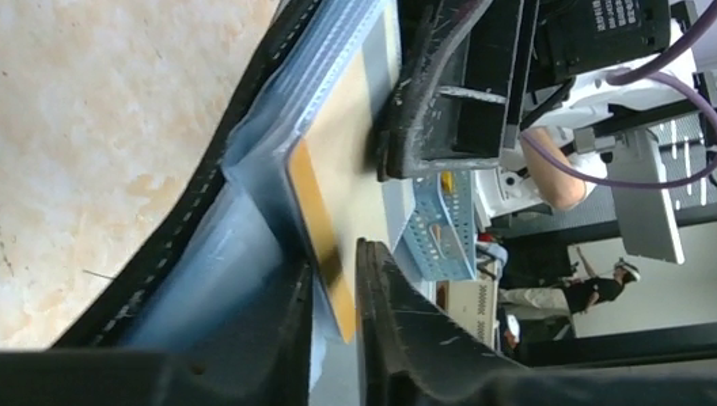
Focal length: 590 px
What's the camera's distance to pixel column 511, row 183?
1.505 meters
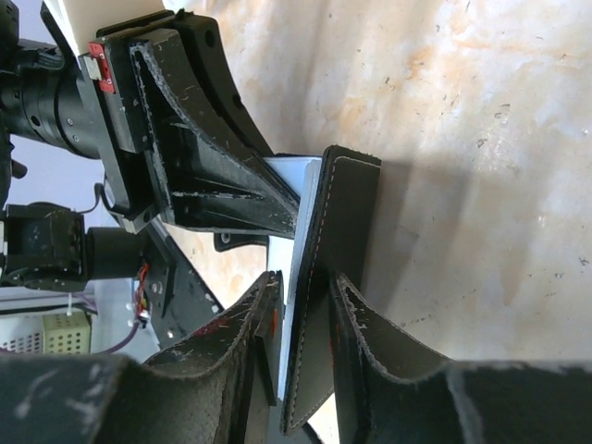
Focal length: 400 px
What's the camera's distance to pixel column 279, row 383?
0.148 meters
